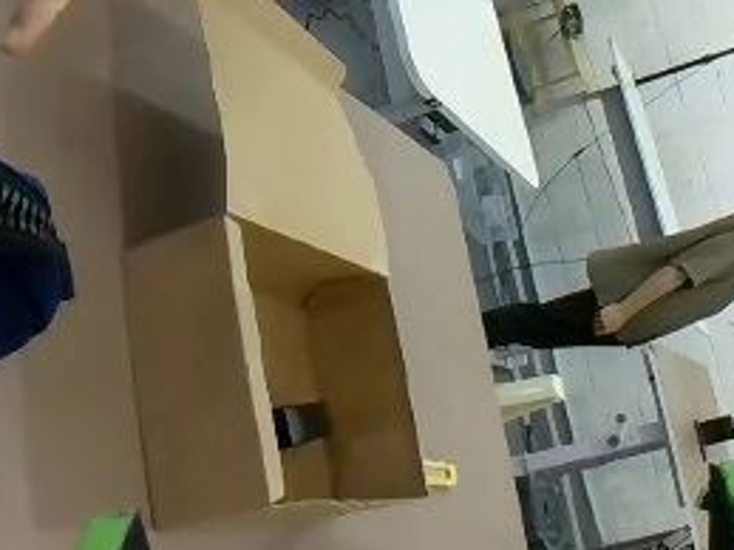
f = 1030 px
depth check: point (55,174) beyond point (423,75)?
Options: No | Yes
No
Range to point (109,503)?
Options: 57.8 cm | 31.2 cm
57.8 cm
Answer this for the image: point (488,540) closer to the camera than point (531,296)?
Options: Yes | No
Yes
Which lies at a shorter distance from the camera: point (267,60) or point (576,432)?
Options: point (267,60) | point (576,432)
point (267,60)
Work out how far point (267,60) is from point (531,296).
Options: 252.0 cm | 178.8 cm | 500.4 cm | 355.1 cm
355.1 cm
